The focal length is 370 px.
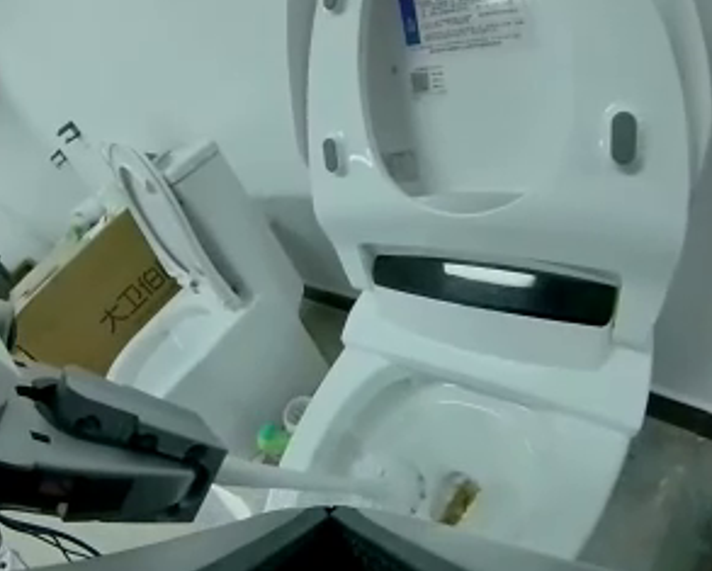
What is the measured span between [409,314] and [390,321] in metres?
0.04

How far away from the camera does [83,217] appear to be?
48.80 inches

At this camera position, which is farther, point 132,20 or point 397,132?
point 132,20

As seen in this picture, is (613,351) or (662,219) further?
(613,351)

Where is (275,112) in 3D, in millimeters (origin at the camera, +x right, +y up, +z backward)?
(-172, 385, -775)

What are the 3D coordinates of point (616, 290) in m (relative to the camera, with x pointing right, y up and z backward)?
(0.260, 0.001, -0.330)

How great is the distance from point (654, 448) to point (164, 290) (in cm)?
141.1

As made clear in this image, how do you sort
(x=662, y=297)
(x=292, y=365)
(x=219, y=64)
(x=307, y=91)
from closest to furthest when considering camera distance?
(x=662, y=297) → (x=307, y=91) → (x=219, y=64) → (x=292, y=365)

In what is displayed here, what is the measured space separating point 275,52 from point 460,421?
757 mm

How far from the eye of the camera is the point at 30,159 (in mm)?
3081

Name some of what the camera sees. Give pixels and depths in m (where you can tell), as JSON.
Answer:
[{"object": "toilet brush", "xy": [295, 484]}, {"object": "bowl", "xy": [458, 431], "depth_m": 0.565}]

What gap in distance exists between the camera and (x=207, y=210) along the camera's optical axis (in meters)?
0.69

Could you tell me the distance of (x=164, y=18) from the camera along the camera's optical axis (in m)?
0.75

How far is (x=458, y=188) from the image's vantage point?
0.44 metres

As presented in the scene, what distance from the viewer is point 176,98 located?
0.96m

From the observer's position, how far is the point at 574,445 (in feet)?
1.16

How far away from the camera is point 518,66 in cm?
33.4

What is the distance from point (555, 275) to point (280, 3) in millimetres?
627
